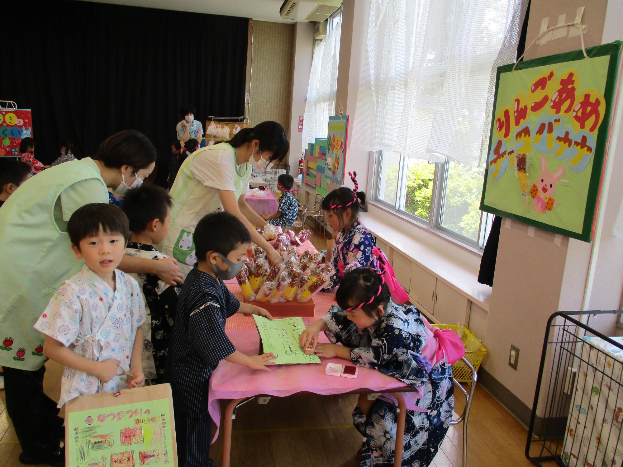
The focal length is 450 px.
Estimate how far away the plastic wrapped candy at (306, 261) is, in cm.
221.9
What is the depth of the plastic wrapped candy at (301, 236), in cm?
304.7
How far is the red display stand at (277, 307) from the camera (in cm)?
208.8
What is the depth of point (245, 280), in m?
2.092
